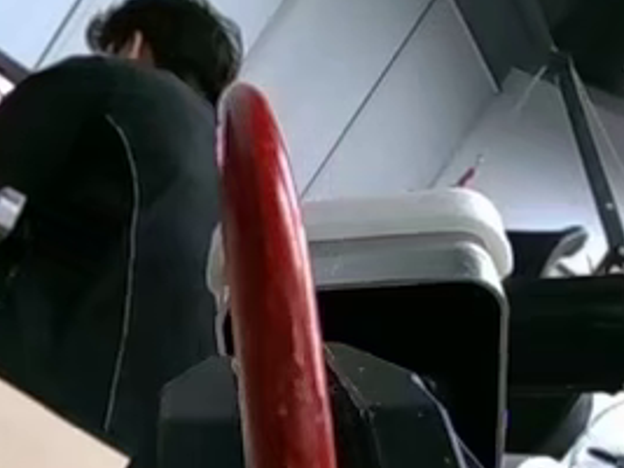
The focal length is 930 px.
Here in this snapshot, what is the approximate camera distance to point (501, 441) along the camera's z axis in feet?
0.514

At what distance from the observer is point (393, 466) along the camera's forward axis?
0.067m

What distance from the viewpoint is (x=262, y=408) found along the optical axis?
0.058 m

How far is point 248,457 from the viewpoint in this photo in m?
0.059

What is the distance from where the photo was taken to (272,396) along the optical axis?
0.192ft

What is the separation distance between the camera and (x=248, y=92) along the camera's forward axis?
0.226 feet

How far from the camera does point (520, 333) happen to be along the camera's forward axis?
0.161 metres

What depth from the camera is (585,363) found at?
160 mm
